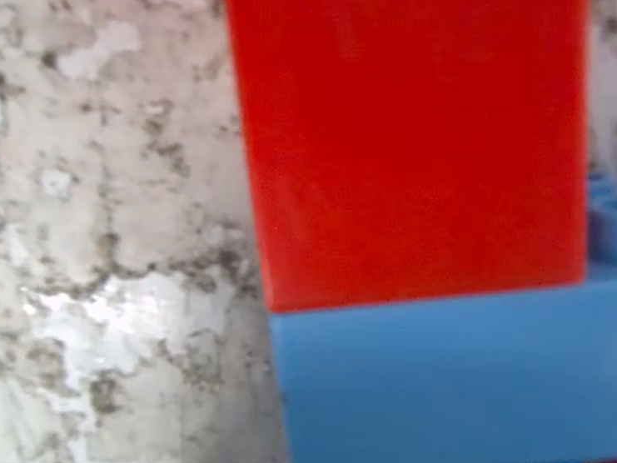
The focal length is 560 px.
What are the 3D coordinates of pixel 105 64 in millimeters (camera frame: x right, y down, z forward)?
(-29, -22, 83)

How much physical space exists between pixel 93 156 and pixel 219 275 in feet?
0.082

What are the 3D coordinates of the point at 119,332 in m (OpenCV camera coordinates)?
(-0.031, 0.016, 0.092)

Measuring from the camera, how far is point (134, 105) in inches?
3.31

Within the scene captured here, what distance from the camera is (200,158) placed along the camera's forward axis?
85 millimetres

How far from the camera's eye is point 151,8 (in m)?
0.081

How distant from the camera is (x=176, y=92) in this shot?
0.083 m

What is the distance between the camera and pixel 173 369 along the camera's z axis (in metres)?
0.093

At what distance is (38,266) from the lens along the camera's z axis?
9.1 cm

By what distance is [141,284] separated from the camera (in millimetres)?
90

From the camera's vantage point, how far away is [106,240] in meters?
0.089

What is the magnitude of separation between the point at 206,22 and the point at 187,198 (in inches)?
0.94

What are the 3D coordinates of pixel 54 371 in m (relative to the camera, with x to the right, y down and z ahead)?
(-0.042, 0.022, 0.095)

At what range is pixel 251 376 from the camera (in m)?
0.093
